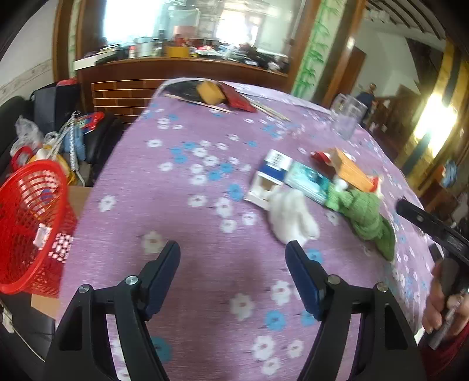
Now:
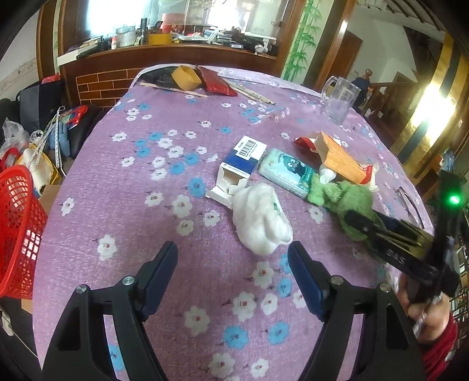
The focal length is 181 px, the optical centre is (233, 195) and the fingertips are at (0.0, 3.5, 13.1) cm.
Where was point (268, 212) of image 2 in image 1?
[303, 211]
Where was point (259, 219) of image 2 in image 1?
[295, 218]
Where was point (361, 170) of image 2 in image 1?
[369, 180]
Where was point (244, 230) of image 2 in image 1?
[283, 227]
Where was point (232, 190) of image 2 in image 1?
[266, 195]
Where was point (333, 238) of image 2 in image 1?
[347, 238]
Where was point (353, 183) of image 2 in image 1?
[363, 191]
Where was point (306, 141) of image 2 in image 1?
[322, 156]
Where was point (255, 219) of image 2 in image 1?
[291, 217]
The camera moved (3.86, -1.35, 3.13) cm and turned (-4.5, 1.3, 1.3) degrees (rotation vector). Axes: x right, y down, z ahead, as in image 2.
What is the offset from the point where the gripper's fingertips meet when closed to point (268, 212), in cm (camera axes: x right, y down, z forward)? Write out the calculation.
Match in image 1: (303, 211)
Lens distortion: too large to triangulate
Depth ≈ 14.7 cm
Right of the camera ≈ 3.0 cm
Down from the camera ≈ 1.3 cm
From the fingertips = (right, down, depth) − fingertips = (3.0, 1.3, 14.7) − (0.0, 3.5, 13.1) = (3.0, -2.2, 1.6) cm
Between the fingers? no
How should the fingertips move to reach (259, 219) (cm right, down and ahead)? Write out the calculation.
Match in image 1: (295, 218)
Lens distortion: too large to triangulate
Depth ≈ 15.0 cm
Right of the camera = (x − centre x) × depth / focal length = (259 − 233) × 15.0 / 181 = 2.2 cm
Down from the camera = (y − centre y) × depth / focal length = (219 − 195) × 15.0 / 181 = 2.0 cm
From the fingertips = (right, down, depth) − fingertips = (2.2, 2.0, 15.0) − (0.0, 3.5, 13.1) = (2.2, -1.5, 1.9) cm
Between the fingers? no
